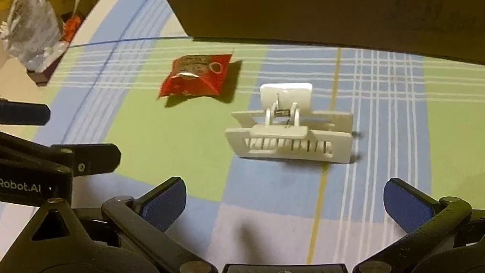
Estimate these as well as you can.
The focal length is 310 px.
### Would you say the red packet located at (x=195, y=73) is wider than 5 cm? Return a boolean.
false

